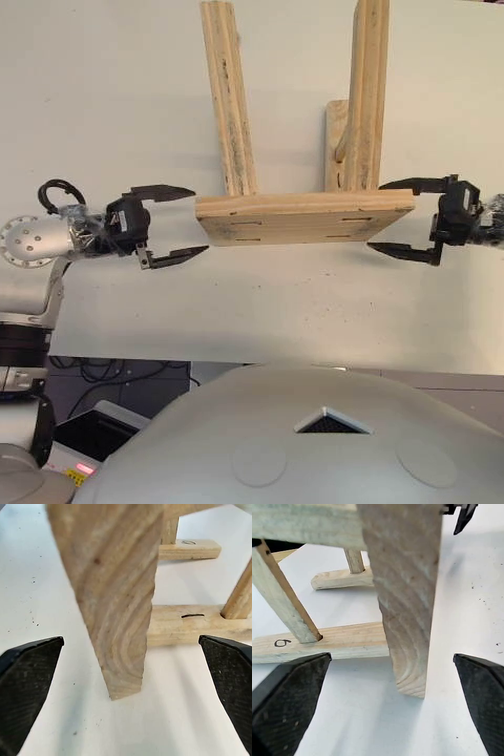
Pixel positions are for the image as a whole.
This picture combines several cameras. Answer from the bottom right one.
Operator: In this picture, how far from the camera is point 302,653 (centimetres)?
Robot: Somewhere near 18.1 cm.
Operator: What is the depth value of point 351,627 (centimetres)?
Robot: About 18.7 cm.
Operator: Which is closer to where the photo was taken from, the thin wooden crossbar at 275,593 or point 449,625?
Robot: It looks like the thin wooden crossbar at 275,593 is nearer.
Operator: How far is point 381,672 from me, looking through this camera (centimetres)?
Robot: Depth: 16.1 cm.
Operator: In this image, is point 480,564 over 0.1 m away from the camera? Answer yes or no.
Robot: yes
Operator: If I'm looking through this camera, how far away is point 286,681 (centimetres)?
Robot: Depth: 6.2 cm.
